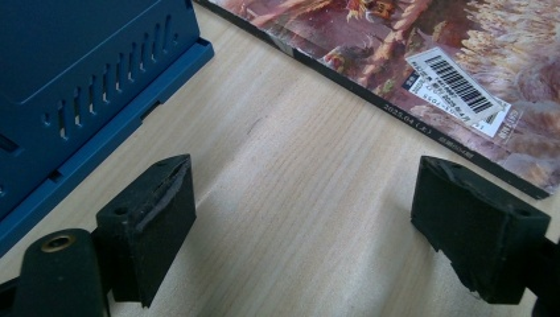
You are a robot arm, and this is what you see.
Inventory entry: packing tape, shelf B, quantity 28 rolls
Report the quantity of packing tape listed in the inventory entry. 28 rolls
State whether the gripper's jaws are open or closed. The gripper's jaws are open.
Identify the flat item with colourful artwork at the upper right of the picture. A book or magazine
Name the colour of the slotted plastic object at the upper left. The slotted plastic object is dark blue.
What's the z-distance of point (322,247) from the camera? 9.6 cm.
